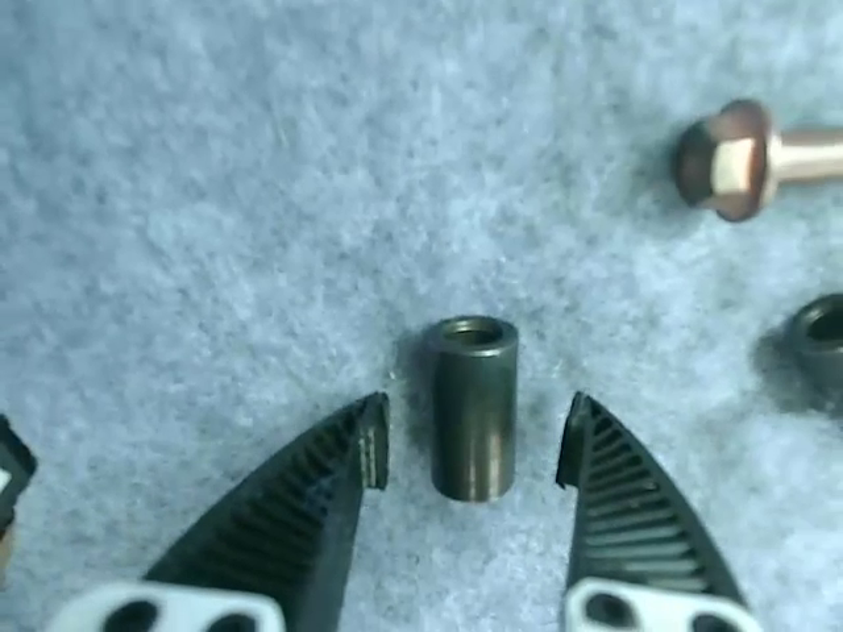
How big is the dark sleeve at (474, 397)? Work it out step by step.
Actual size ≈ 3.6 cm
Endpoints: (474, 316), (474, 500)
Size in pixels = 500 - 316 = 184 px
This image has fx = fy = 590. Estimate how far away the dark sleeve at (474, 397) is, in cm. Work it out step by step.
Distance from the camera = focal length × actual size / size in pixels = 590 × 3.6 / 184 = 11.5 cm
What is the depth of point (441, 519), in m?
0.134
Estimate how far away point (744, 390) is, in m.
0.122
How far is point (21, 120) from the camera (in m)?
0.107
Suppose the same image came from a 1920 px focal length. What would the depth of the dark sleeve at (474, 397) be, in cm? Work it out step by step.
Distance from the camera = focal length × actual size / size in pixels = 1920 × 3.6 / 184 = 37.6 cm
